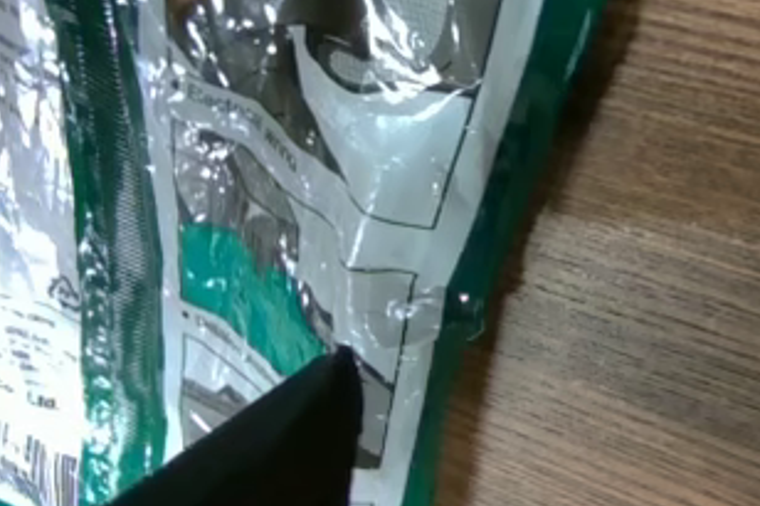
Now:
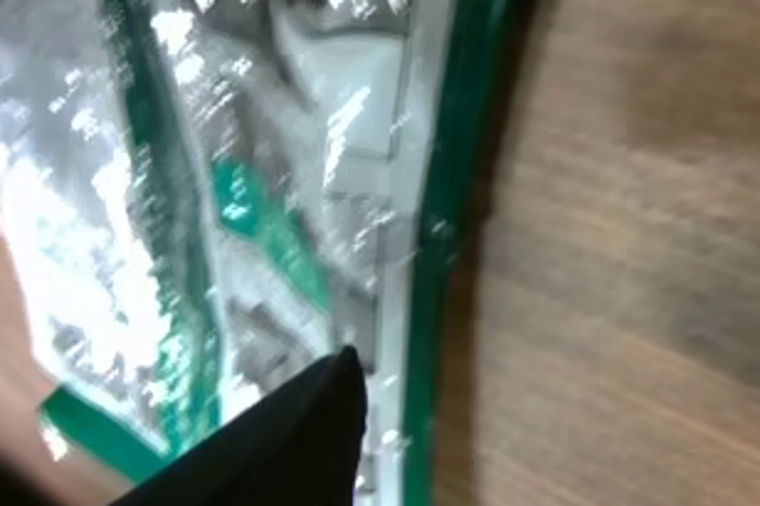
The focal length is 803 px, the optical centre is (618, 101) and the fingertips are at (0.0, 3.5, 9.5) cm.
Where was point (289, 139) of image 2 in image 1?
[298, 204]
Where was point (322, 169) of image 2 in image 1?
[344, 237]
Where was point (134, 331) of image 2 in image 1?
[56, 417]
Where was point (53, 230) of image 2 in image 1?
out of view
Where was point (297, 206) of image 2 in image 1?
[296, 280]
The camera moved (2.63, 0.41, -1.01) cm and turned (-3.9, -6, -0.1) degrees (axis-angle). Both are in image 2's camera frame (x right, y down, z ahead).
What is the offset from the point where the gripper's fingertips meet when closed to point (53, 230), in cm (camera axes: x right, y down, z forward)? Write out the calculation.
In image 1: out of view, so can't triangulate
Depth by eye ≈ 20.2 cm
Right of the camera ≈ -14.4 cm
Down from the camera ≈ 3.3 cm
Offset = (right, down, depth) − fingertips = (-14.4, 3.3, 20.2) − (0.0, 3.5, 9.5) = (-14.4, -0.2, 10.7) cm
Between the fingers? no
